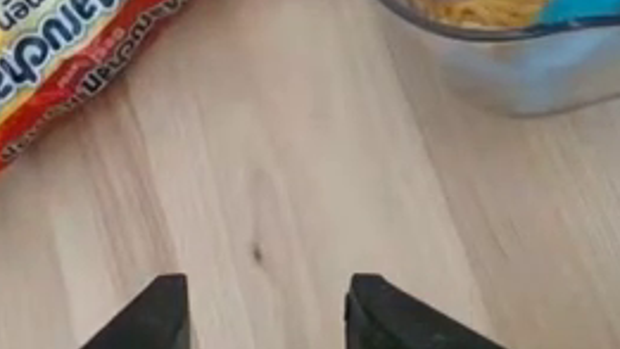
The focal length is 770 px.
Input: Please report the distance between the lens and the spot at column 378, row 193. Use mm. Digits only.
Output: 262
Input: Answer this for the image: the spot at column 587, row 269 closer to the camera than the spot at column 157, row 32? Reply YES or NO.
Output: YES.
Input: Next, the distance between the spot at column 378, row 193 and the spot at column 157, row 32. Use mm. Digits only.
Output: 105
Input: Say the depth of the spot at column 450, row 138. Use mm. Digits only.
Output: 260
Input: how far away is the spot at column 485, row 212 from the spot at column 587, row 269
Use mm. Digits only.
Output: 33
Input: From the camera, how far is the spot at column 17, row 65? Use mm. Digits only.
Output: 268
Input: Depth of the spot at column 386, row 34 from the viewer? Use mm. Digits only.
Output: 271
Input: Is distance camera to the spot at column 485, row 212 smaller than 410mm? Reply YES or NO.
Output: YES.
